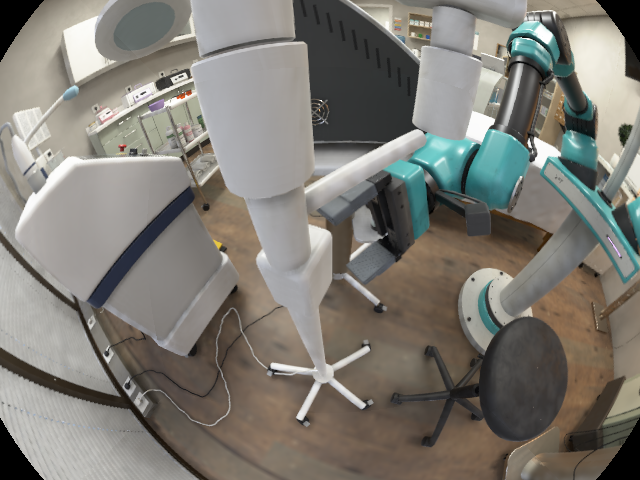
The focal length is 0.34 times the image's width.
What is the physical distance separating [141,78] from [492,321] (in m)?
3.781

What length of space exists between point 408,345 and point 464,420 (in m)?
0.482

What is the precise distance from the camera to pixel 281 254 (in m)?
0.120

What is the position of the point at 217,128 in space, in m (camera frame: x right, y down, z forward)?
(-0.034, -0.037, 0.061)

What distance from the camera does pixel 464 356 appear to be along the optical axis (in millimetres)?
784

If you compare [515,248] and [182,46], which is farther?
[182,46]

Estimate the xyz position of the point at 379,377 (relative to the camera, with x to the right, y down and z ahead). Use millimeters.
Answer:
(251, 580, 783)

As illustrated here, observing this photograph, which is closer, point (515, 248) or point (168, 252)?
point (168, 252)

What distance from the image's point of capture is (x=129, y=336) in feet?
2.845

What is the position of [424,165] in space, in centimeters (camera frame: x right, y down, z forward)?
(12.1, -8.6, 22.6)

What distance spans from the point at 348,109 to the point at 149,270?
2.287ft

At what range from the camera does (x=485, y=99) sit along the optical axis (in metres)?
1.708

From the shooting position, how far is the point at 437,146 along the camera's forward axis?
0.233 meters

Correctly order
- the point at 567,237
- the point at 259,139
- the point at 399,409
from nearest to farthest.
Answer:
the point at 259,139
the point at 567,237
the point at 399,409

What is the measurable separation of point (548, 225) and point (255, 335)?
1.867 metres

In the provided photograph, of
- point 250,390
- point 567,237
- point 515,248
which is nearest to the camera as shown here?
point 567,237

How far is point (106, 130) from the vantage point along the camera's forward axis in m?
1.116

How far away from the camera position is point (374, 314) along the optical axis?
97.6cm

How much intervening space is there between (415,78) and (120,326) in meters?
1.748

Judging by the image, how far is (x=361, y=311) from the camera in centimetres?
99.1

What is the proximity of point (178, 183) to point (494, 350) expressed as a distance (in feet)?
3.060

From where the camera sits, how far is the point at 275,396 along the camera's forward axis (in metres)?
0.746
